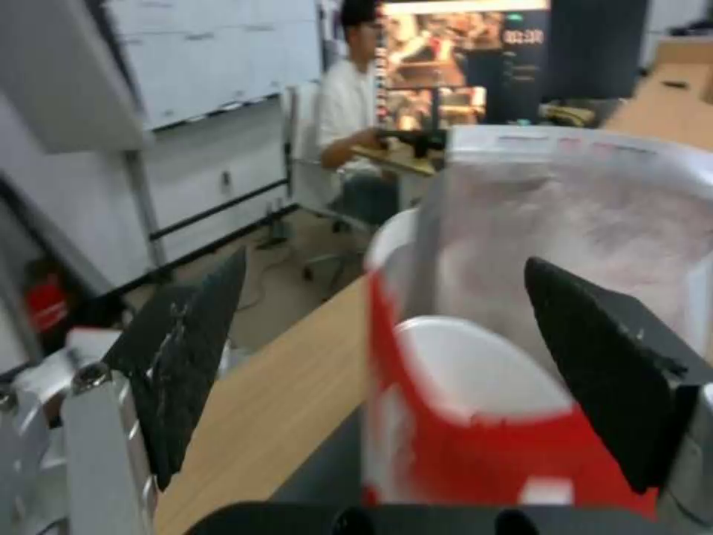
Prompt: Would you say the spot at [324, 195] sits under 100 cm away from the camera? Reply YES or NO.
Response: NO.

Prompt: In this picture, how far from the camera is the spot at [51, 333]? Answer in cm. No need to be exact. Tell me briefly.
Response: Looks like 202 cm.

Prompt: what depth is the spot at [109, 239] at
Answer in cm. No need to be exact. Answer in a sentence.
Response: I'd estimate 244 cm.

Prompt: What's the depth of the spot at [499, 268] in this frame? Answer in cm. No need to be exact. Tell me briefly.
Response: Looks like 49 cm.

